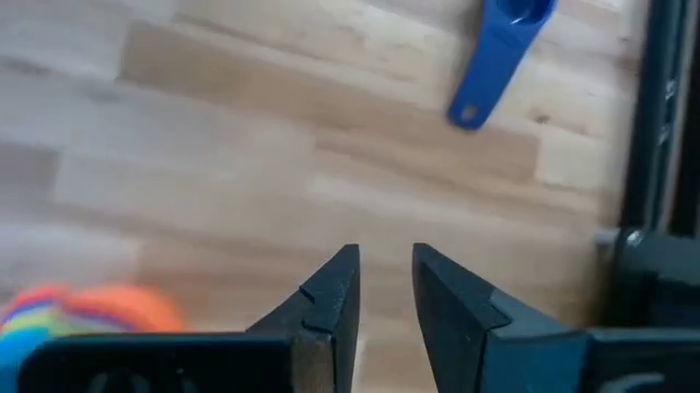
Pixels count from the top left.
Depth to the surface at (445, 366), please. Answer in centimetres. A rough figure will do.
8
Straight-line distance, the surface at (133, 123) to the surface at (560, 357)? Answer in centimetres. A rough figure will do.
23
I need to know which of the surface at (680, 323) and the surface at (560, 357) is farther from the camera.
surface at (680, 323)
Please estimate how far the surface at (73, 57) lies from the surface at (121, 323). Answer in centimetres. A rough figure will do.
15
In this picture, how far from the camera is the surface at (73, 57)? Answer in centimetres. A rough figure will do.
20
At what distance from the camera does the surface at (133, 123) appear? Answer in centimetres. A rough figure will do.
20
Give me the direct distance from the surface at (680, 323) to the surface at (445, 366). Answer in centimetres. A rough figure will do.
26
